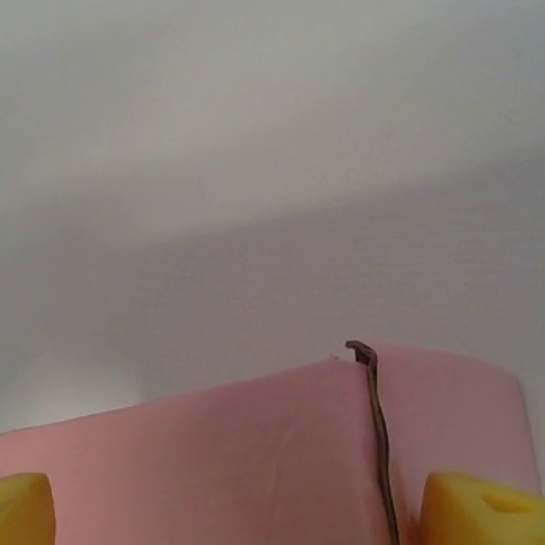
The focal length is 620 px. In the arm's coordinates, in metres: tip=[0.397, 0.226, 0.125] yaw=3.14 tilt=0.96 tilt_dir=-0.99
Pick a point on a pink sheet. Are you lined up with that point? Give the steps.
Pink sheet: pixel (222, 509)
Where the gripper would land, going straight down: (272, 495)
Offset right in the image ≈ -0.011 m
Offset up in the image ≈ -0.003 m
Image right, in the arm's axes = (cos(yaw), sin(yaw)) = (cos(3.14), sin(3.14)) = (-1.000, 0.002)
Image up, in the arm's axes = (-sin(yaw), cos(yaw)) = (-0.002, -1.000)
Move = offset right × image right + offset up × image up = -0.011 × (-1.000, 0.002) + (-0.003) × (-0.002, -1.000) = (0.011, 0.003) m
New position = tip + move = (0.397, 0.226) + (0.011, 0.003) = (0.408, 0.229) m
Distance to move = √(0.011² + 0.003²) = 0.011 m
Lined up (within 0.02 m)? 0.011 < 0.02, so yes
